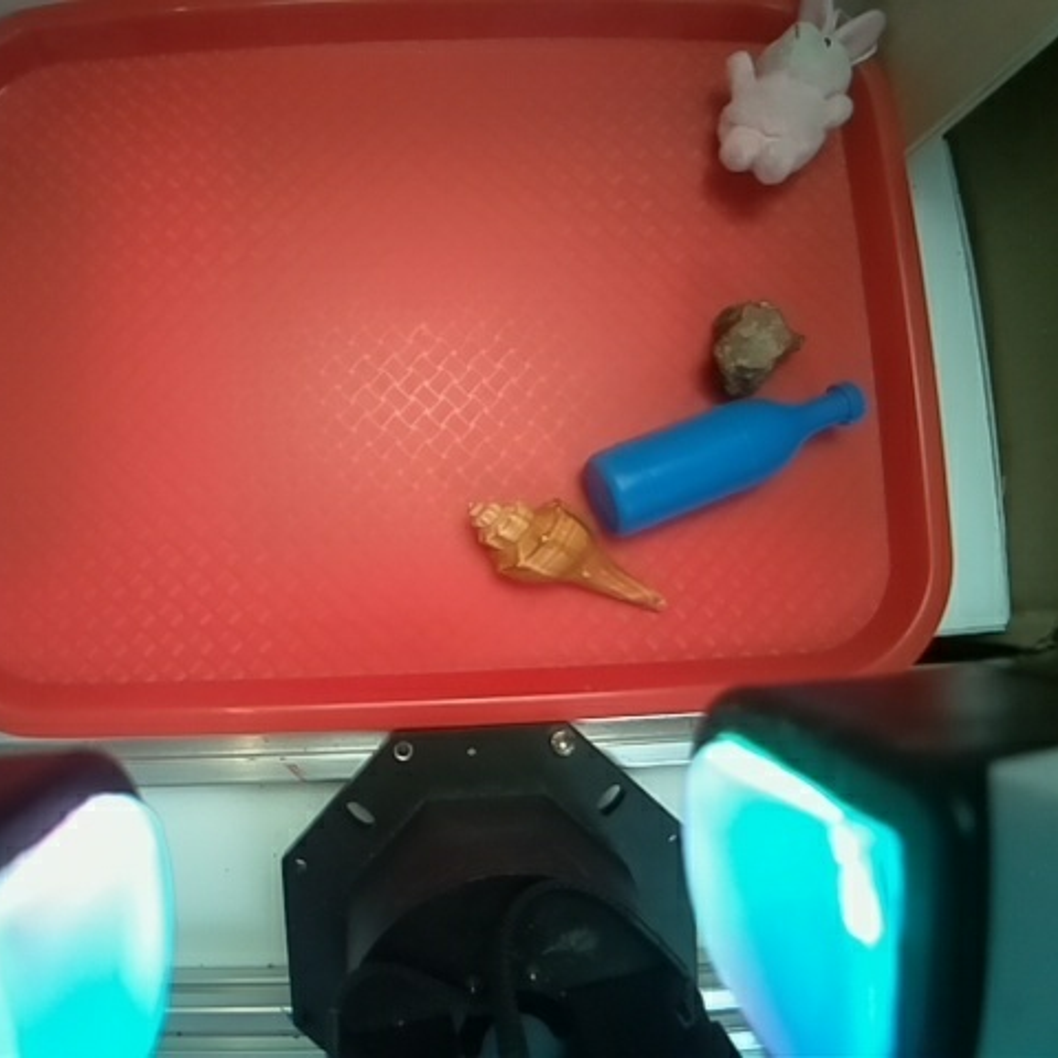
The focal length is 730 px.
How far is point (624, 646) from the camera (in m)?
0.294
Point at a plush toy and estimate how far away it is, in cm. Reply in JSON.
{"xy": [790, 93], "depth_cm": 27.6}
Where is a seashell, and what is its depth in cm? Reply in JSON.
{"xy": [558, 549], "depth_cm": 26.9}
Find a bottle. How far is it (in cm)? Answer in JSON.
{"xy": [719, 461], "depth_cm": 26.5}
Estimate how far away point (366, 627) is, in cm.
29.1
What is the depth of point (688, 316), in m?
0.301
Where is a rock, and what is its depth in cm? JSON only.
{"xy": [757, 344], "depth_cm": 26.9}
